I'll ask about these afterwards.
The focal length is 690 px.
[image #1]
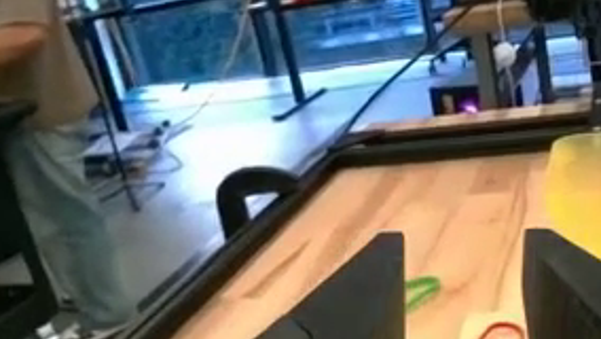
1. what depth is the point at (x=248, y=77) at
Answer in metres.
That's 4.65 m.
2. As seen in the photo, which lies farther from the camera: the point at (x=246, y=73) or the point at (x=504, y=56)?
Looks like the point at (x=246, y=73).
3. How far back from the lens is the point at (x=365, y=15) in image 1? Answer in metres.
Around 4.22 m.
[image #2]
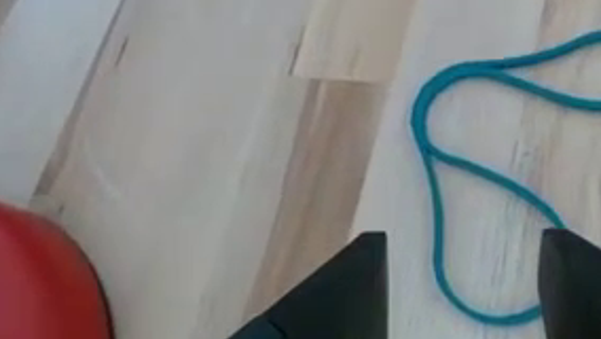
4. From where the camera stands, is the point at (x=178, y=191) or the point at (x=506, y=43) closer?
That would be the point at (x=506, y=43).
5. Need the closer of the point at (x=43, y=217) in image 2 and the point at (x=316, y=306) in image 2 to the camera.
Closer: the point at (x=316, y=306) in image 2
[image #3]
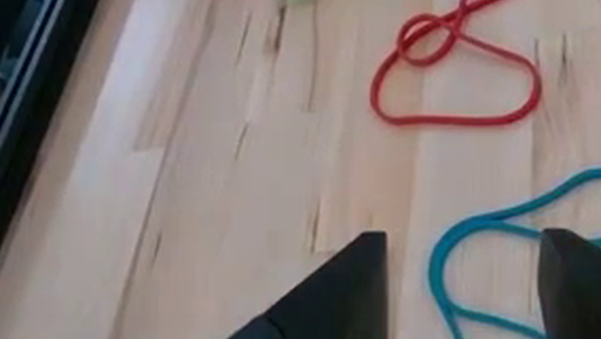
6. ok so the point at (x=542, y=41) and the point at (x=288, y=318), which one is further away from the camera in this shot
The point at (x=542, y=41) is deeper.
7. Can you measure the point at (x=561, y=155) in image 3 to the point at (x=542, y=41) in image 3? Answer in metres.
About 0.05 m, straight-line.
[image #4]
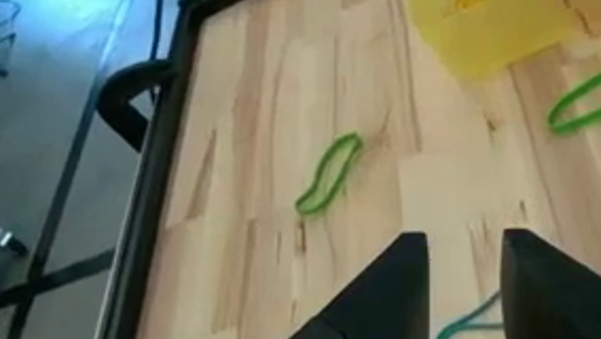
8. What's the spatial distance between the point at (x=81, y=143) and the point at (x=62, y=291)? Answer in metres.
Approximately 0.68 m.
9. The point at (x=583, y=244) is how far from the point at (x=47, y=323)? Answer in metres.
My estimate is 1.98 m.
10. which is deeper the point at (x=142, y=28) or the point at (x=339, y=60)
The point at (x=142, y=28) is more distant.
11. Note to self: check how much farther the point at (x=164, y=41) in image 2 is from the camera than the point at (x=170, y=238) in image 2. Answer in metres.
That's about 0.04 m.
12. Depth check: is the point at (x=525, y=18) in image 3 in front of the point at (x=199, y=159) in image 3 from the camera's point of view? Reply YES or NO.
YES
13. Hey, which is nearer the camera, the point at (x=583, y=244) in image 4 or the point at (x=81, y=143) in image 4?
The point at (x=583, y=244) in image 4 is nearer.
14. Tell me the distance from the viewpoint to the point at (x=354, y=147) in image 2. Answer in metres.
0.22 m or so.
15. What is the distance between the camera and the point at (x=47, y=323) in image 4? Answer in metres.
2.10 m or so.
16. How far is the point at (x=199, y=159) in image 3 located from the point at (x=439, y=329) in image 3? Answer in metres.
roughly 0.14 m
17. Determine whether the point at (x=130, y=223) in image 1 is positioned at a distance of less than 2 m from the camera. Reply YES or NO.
NO
